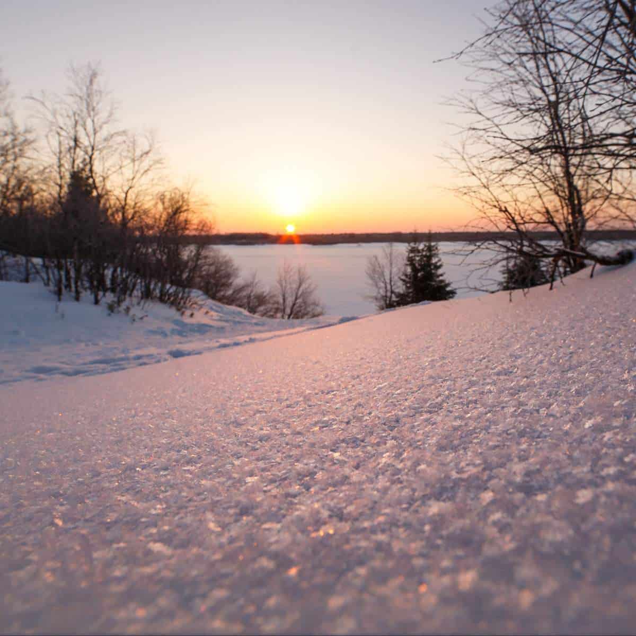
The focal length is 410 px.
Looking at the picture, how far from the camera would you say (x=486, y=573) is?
2.27 ft

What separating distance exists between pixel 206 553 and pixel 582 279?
13.7 feet

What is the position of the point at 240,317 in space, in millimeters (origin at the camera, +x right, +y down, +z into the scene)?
(-2007, -7, 10789)

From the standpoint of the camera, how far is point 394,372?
6.73ft

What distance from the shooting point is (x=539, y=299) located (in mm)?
3461

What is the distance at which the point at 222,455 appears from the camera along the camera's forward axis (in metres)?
1.34

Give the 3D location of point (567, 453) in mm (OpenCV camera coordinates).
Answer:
(615, 335, 1021)

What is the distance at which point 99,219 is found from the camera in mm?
8344

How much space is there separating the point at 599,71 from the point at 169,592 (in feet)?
8.91

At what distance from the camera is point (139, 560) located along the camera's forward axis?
0.84 metres

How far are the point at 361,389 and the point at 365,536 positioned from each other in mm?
1050

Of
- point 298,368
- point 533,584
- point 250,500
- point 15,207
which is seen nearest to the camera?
point 533,584

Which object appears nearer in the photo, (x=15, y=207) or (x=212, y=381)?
(x=212, y=381)

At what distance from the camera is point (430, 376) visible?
186 cm

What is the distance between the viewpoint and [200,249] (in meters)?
11.4

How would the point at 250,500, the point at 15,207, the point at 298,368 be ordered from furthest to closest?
the point at 15,207
the point at 298,368
the point at 250,500

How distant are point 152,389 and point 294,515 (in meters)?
2.05

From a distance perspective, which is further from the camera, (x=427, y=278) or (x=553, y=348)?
(x=427, y=278)

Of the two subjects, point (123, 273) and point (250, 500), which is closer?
point (250, 500)

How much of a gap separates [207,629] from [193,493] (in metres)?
0.48

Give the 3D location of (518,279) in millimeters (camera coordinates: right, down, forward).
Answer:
(2083, -399, 4305)

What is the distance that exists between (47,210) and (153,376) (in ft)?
22.6

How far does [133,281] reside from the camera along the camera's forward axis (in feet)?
29.7
